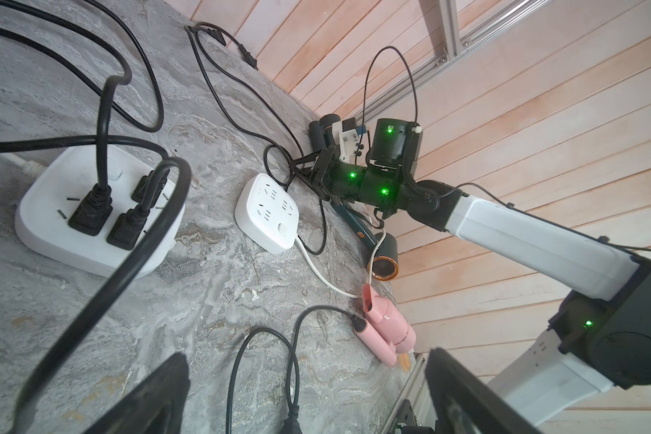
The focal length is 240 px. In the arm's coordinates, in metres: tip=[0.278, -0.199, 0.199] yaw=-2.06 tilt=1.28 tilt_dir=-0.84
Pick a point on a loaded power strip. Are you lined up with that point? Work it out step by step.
Loaded power strip: pixel (41, 218)
Going straight down, the gripper lands at: (131, 391)
Offset right in the picture: about -0.100 m
Offset up in the picture: about 0.084 m
Picture right, in the arm's axes = (cos(yaw), sin(yaw)) = (cos(-2.06), sin(-2.06)) = (-0.470, -0.883)
Picture up, in the arm's axes = (-sin(yaw), cos(yaw)) = (0.883, -0.470)
Move = offset right * picture right + offset up * picture up = -0.100 * (-0.470, -0.883) + 0.084 * (0.883, -0.470) = (0.121, 0.049) m
Target = tip + move = (0.278, -0.199) + (0.121, 0.049) = (0.399, -0.150) m
Length of the move = sqrt(0.121^2 + 0.049^2) = 0.131 m
Lined up (within 0.02 m)? 0.131 >= 0.02, so no
